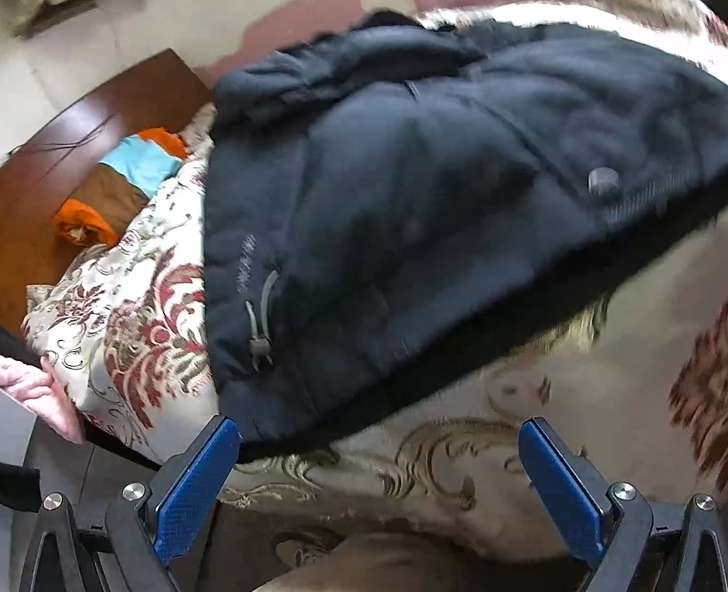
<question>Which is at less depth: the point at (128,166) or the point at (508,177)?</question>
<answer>Pretty sure it's the point at (508,177).</answer>
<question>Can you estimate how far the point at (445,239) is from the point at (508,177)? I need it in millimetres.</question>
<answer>Roughly 35 mm.</answer>
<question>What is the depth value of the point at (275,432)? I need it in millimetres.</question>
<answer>Depth: 145 mm.</answer>
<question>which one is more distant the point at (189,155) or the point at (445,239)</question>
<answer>The point at (189,155), by depth.</answer>
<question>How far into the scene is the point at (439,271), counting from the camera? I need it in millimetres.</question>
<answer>The depth is 124 mm.</answer>
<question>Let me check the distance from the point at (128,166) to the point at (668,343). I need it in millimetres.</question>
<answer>Around 1187 mm.</answer>
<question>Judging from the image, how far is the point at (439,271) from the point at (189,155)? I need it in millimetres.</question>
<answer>roughly 1123 mm</answer>
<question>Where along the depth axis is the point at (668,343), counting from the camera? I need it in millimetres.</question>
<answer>Roughly 111 mm from the viewpoint.</answer>
